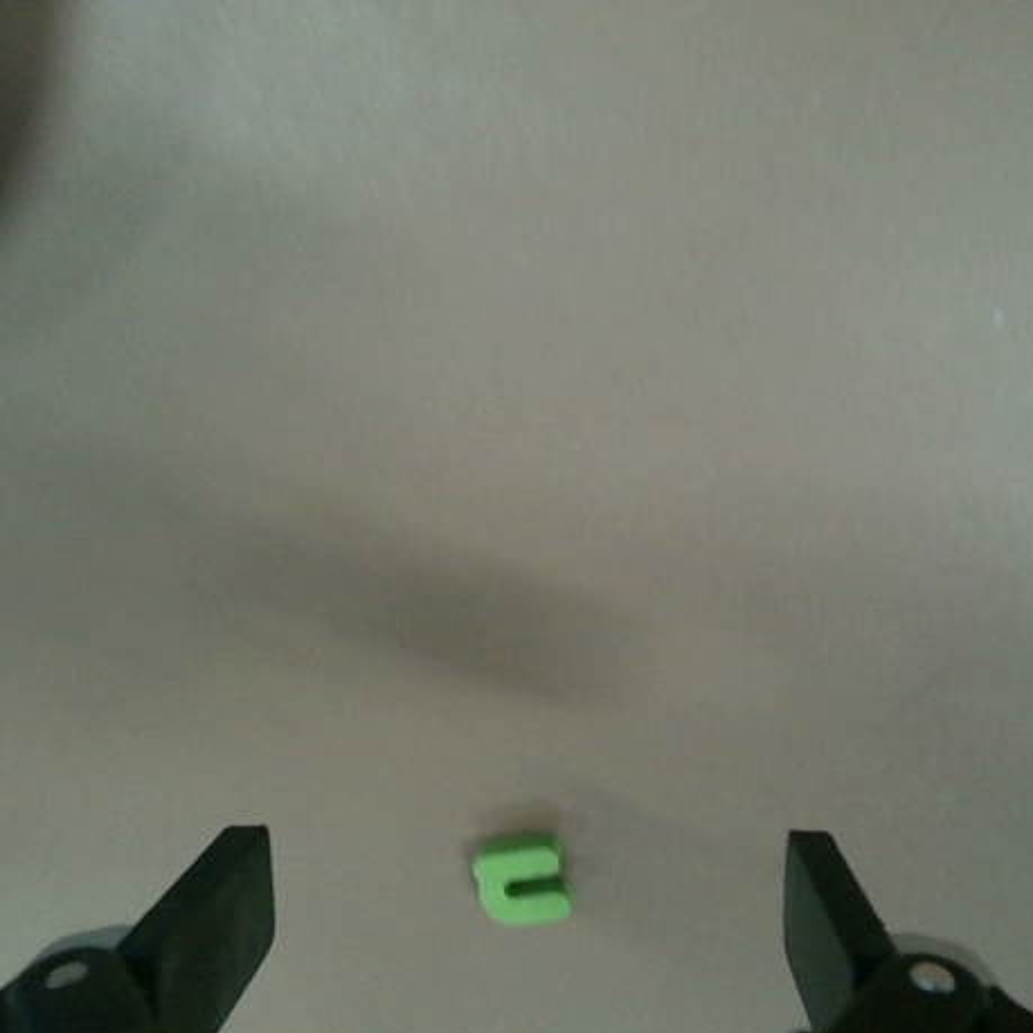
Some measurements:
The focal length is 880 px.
Planning a pinch grasp on the small green letter: how wide is it? Roughly is fine. Write numbers in words. -> twenty-two millimetres
What is the distance between the camera and the small green letter? Roughly is fine. Write numbers in words. -> two hundred thirty-seven millimetres
